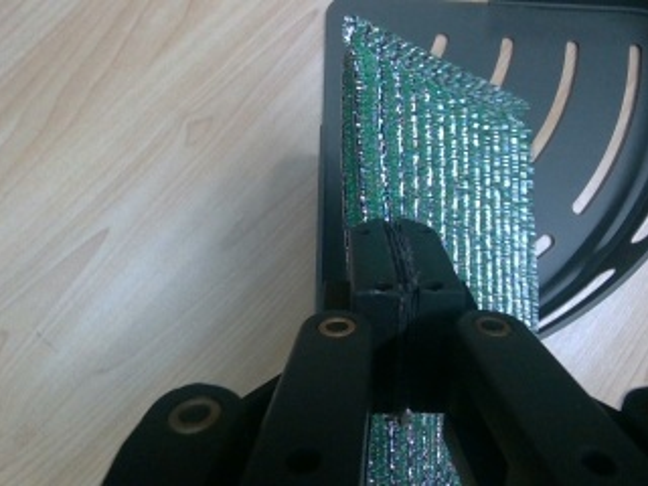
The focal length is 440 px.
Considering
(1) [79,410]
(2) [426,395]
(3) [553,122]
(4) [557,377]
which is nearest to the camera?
(4) [557,377]

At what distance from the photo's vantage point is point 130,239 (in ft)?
0.80

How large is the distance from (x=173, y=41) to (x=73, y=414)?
0.693ft

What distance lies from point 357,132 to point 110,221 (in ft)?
0.57

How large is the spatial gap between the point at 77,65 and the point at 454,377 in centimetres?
27.5

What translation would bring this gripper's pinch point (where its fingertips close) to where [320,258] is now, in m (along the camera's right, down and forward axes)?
(-0.017, 0.001, 0.124)

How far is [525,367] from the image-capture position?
0.06 m

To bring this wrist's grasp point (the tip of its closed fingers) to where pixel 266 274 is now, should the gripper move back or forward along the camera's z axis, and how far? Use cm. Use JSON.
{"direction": "forward", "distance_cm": 12.8}

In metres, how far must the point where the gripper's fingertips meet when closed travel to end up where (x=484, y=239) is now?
0.07

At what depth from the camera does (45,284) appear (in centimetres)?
24.0

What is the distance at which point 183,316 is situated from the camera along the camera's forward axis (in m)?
0.24

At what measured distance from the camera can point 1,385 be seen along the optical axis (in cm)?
23.3

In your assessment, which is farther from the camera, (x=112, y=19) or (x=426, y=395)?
(x=112, y=19)

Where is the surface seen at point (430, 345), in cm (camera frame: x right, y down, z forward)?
(2.0, 1.9, 8.2)

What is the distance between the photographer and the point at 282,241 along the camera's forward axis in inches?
9.58

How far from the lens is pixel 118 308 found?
0.24 m

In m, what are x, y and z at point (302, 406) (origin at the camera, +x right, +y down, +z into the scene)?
(-0.003, 0.021, 0.057)

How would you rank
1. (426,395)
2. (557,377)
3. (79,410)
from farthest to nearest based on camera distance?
(79,410), (426,395), (557,377)

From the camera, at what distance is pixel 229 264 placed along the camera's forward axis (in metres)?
0.24

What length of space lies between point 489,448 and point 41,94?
11.37 inches

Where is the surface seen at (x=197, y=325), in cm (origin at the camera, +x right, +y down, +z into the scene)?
(-6.7, 4.4, 23.7)

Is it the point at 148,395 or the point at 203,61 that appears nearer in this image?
the point at 148,395

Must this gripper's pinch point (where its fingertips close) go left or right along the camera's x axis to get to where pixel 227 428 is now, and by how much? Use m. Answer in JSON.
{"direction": "left", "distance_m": 0.028}

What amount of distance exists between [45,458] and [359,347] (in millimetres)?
234

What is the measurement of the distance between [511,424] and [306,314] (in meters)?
0.19

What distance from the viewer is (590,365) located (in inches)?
9.16
